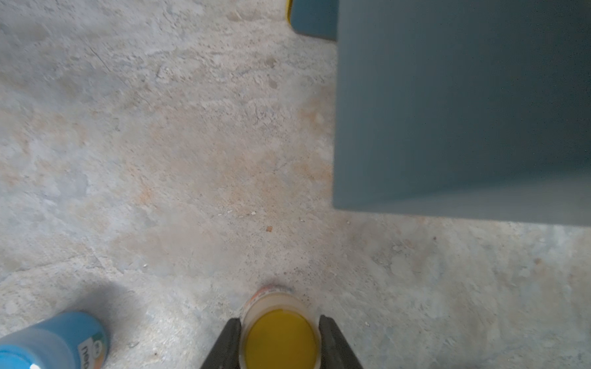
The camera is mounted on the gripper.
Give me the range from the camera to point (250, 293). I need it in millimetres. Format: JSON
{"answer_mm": 115}
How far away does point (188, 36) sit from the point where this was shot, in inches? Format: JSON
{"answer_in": 5.3}
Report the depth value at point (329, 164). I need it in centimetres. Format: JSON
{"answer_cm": 13.7}
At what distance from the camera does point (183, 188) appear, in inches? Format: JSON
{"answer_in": 4.7}
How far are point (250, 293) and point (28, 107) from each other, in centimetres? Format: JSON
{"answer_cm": 15.1}
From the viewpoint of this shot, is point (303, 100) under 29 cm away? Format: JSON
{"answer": true}
